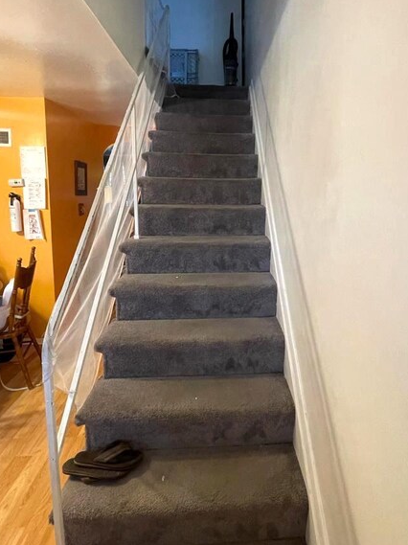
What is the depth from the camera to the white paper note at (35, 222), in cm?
320.7
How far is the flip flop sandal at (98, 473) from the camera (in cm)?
126.3
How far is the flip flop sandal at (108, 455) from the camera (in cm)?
132.2
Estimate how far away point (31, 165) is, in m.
3.127
